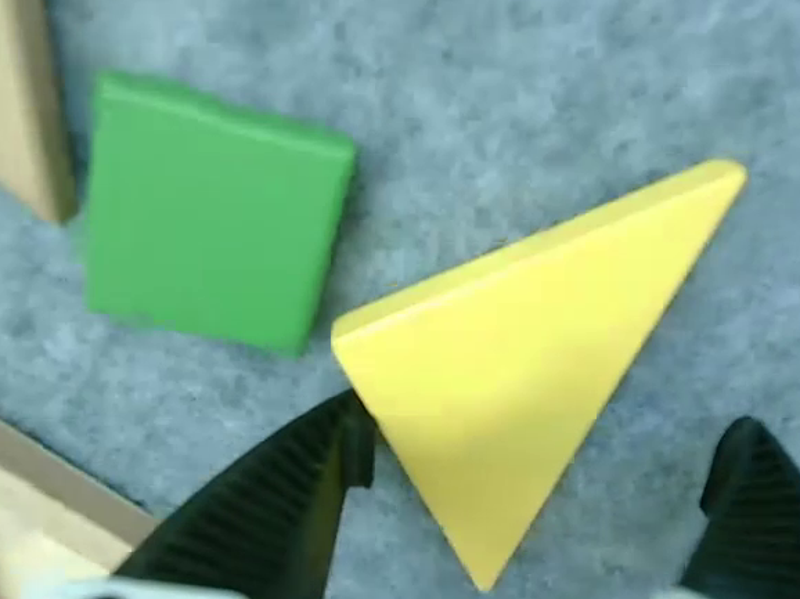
Would moving the yellow triangle leftward in the camera view bring it horizontally closer to the green square? Yes
To make the yellow triangle bump the green square by a sideways shove, should the shove go rightward or leftward, as the camera sees it? Leftward
Suppose the image is rotated 180 degrees. Which of the green square or the yellow triangle would end up nearer the bottom edge? The green square
